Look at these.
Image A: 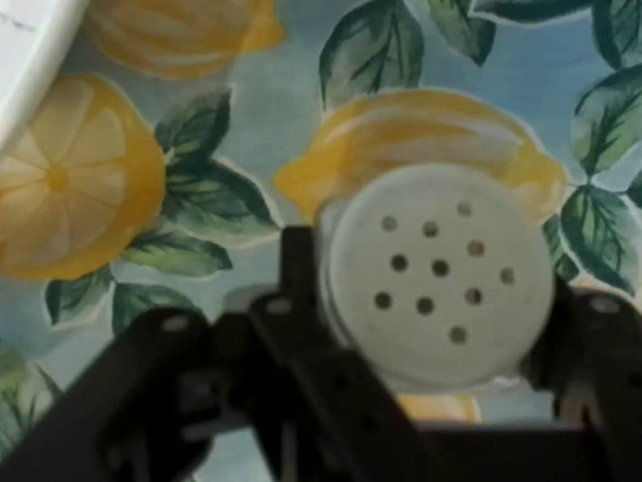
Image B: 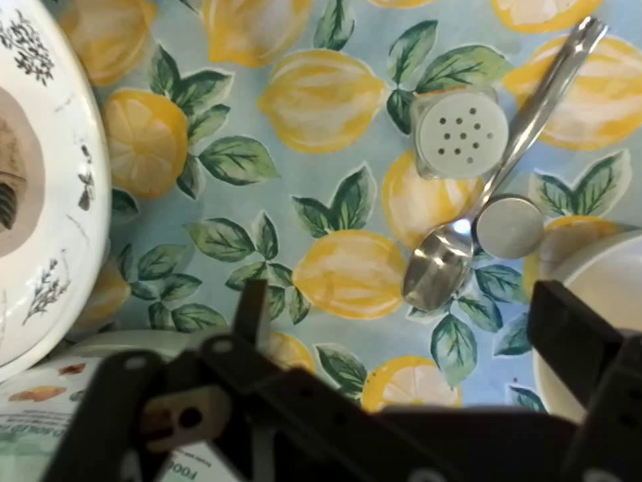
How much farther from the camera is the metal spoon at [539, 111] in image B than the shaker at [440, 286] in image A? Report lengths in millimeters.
170 mm

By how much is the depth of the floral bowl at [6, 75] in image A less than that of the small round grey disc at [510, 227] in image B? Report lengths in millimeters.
137 mm

